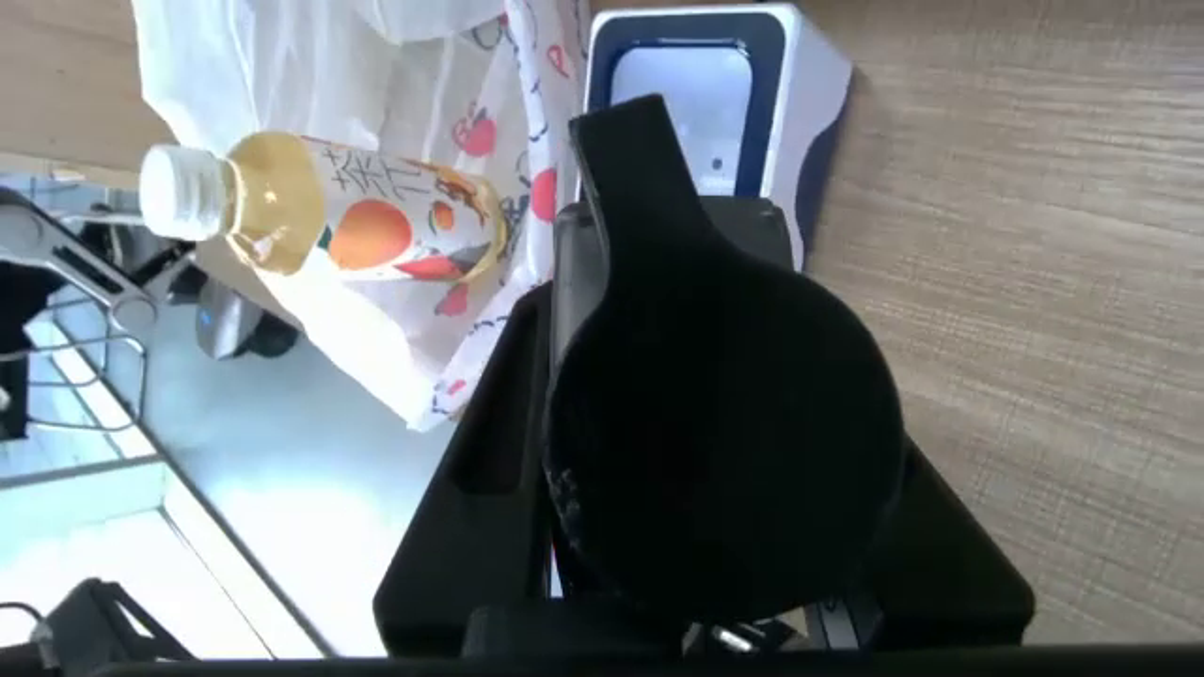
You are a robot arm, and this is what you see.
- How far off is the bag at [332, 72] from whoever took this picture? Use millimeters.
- 414 mm.
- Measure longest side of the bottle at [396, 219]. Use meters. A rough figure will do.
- 0.18 m.
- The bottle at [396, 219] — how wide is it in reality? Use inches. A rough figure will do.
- 2 in.
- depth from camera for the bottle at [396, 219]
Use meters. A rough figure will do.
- 0.32 m.
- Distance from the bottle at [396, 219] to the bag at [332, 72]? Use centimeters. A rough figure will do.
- 17 cm.
